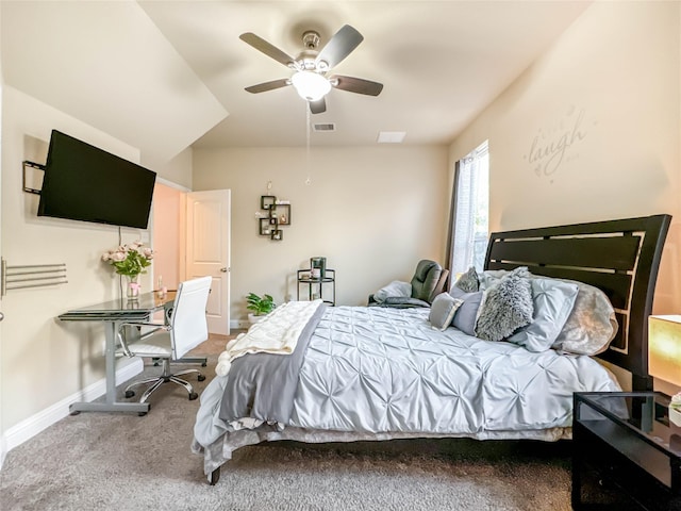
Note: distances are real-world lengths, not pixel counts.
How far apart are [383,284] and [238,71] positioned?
11.1ft

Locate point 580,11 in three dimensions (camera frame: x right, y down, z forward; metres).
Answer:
(1.61, -1.64, 2.12)

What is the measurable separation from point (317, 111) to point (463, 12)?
131 centimetres

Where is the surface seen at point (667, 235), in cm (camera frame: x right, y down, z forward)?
(168, -10, 162)

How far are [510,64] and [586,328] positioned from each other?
2252mm

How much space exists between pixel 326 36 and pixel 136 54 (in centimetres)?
143

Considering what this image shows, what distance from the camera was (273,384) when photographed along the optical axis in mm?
1590

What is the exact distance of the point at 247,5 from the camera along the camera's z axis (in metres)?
2.05

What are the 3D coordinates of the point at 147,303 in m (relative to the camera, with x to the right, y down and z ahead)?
(-1.61, 0.40, 2.63)

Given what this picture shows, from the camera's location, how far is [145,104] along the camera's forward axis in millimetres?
2836

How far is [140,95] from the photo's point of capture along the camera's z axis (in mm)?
2713

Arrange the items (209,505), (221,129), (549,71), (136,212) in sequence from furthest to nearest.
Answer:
(221,129) > (136,212) > (549,71) > (209,505)

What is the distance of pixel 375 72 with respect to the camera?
2.83 meters

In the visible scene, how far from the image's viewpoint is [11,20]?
1.75 m

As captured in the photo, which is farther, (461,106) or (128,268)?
(461,106)

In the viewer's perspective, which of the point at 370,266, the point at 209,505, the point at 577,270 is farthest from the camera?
the point at 370,266

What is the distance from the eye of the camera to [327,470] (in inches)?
69.6

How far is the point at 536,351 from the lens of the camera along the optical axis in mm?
1816

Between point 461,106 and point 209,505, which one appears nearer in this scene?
point 209,505

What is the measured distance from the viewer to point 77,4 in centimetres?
188

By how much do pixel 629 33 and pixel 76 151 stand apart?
370cm

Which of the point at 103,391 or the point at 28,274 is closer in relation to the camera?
the point at 28,274

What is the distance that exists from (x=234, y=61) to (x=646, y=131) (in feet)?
9.46
